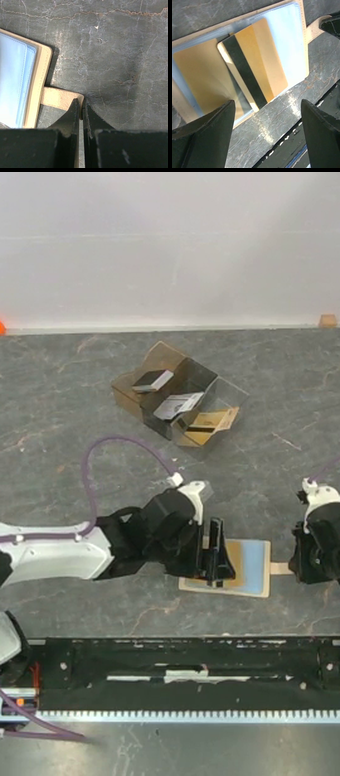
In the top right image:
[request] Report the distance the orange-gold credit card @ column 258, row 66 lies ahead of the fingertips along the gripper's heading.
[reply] ~3.1 cm
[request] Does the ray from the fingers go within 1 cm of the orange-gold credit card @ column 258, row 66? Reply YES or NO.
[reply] NO
